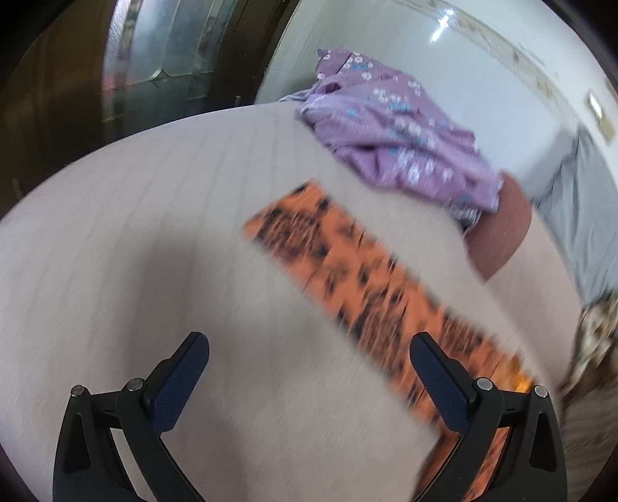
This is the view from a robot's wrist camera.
Depth-wise, of the spot at 220,259 and the spot at 454,288, the nearer is the spot at 220,259.
Taking depth into account, the spot at 116,356 and the spot at 399,353 are 9.3 inches apart.
In this image, the depth of the spot at 337,131 is roughly 13.7 inches.
Between the spot at 399,353 and the spot at 116,356, the more distant from the lens is the spot at 399,353.
The spot at 192,172 is at a depth of 8.9 inches.
From where the picture was taken, the spot at 380,166 is about 13.8 inches away.
